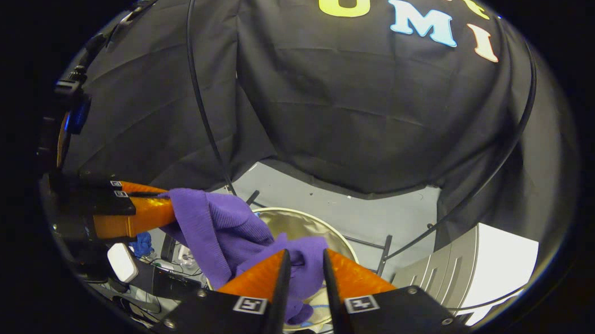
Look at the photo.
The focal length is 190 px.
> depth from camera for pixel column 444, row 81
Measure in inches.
Around 22 inches.
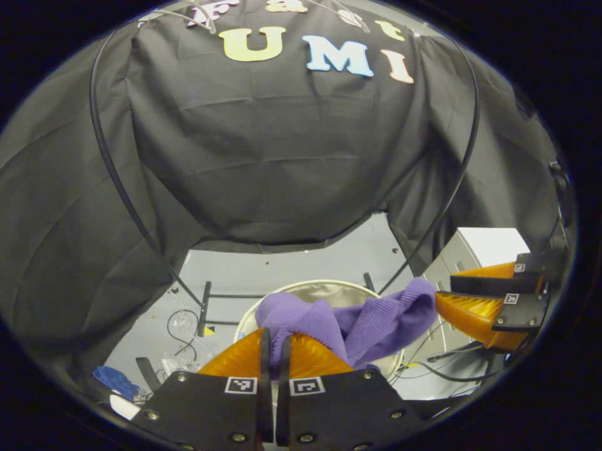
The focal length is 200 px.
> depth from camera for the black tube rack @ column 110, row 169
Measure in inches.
Around 14 inches.
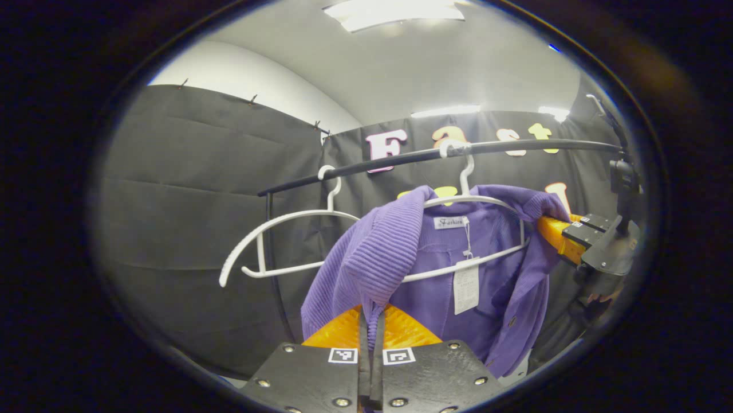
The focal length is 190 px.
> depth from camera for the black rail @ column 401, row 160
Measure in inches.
Around 11 inches.
